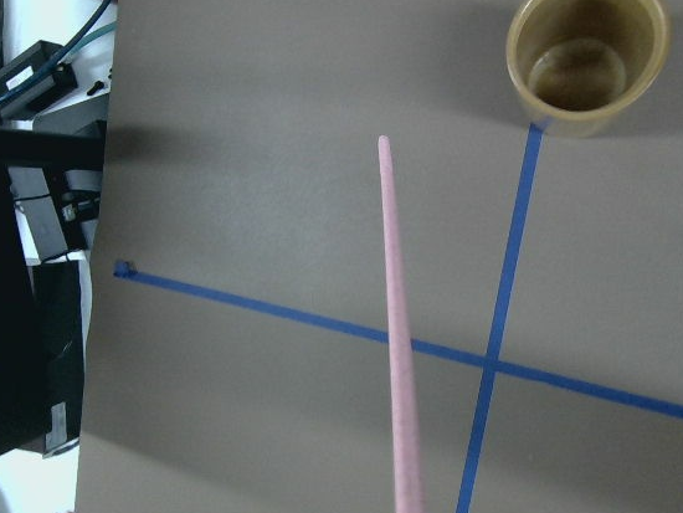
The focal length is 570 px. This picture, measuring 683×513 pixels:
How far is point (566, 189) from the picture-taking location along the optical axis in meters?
0.43

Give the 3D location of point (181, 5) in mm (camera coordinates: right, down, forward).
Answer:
(-146, -229, 528)

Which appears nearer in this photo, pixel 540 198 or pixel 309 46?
pixel 540 198

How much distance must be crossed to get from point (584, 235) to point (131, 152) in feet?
1.37

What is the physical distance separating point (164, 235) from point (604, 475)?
0.43 metres

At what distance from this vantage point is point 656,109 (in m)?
0.40

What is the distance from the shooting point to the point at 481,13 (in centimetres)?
43.7

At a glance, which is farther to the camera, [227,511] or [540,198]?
[227,511]

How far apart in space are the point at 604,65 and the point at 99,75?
1.731 feet

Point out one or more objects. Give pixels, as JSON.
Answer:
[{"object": "chopstick", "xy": [394, 328]}]

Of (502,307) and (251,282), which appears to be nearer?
(502,307)

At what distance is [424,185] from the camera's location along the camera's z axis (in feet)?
1.52

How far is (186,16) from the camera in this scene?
1.730 ft

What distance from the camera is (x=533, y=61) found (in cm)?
42.0

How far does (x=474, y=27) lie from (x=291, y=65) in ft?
0.52

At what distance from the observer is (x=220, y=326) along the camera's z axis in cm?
54.3

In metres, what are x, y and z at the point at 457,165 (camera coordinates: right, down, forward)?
(0.093, -0.072, 0.454)

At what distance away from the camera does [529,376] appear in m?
0.45
